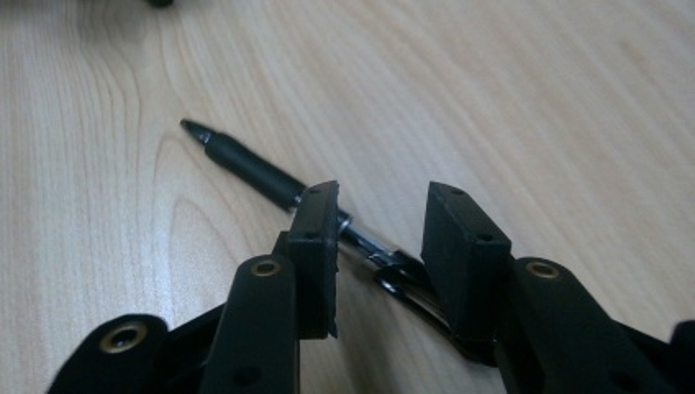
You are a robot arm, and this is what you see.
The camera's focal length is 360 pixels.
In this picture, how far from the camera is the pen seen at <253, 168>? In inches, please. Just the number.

4.9

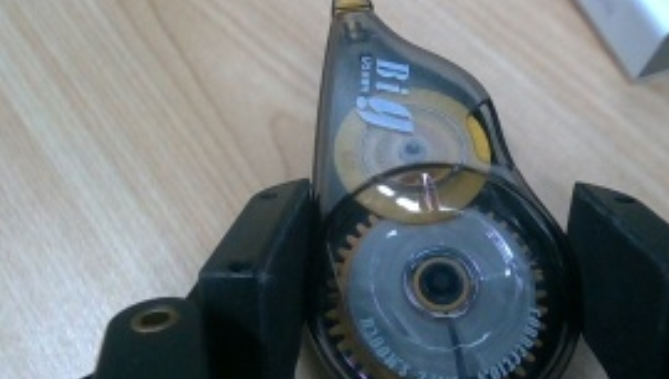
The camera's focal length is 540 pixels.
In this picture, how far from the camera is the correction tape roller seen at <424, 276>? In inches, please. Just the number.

3.1

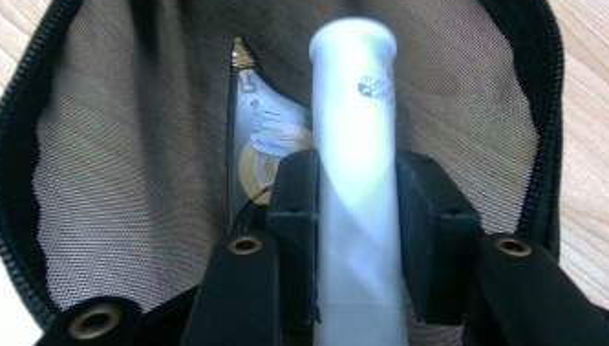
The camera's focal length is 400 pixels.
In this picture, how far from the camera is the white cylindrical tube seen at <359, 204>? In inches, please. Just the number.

3.6

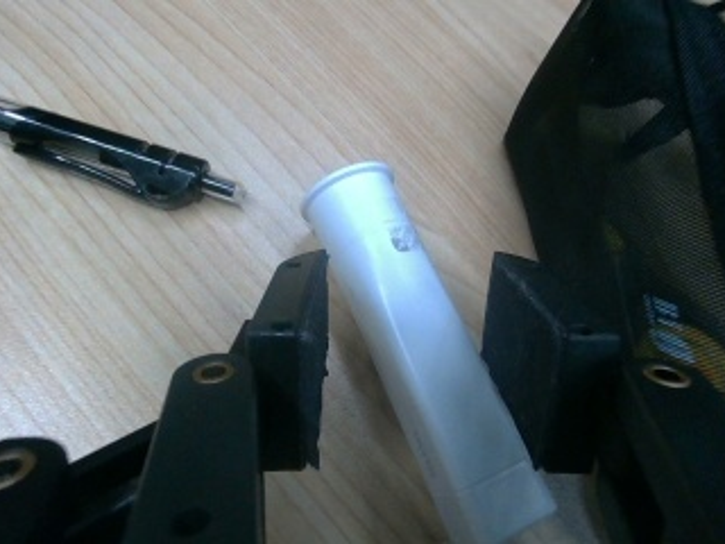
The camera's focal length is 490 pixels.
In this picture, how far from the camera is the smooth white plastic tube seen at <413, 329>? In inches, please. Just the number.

4.4

